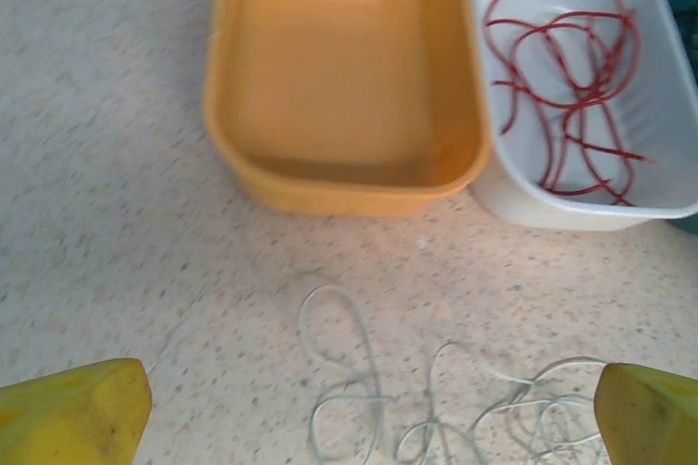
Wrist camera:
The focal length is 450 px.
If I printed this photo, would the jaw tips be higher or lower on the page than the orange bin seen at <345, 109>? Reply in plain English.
The jaw tips are lower in the photo.
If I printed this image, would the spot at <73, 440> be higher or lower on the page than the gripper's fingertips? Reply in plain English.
The spot at <73, 440> is lower in the image.
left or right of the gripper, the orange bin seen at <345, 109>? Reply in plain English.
Looks like left.
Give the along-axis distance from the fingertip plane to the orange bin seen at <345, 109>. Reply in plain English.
Close to 25.8 centimeters.
